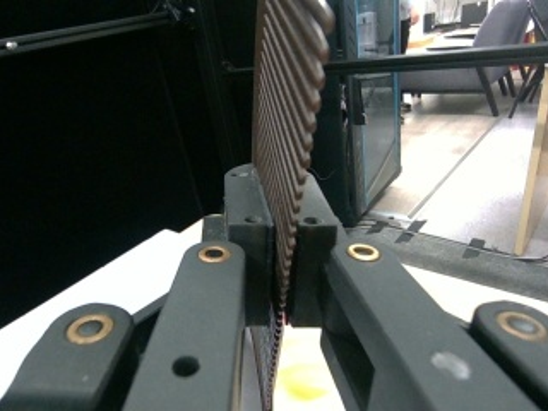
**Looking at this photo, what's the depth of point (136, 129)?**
123.8 cm.

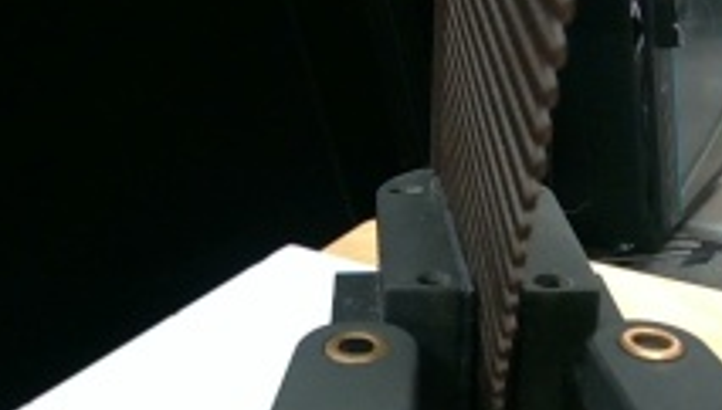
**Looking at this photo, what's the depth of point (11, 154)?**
112.2 cm.

